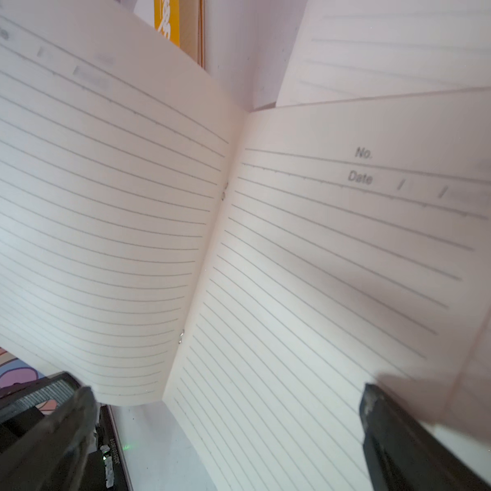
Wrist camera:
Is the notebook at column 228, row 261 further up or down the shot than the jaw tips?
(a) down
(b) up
(b) up
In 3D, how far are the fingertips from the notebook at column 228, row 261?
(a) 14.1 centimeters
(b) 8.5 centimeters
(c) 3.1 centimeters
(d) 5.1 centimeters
(b) 8.5 centimeters
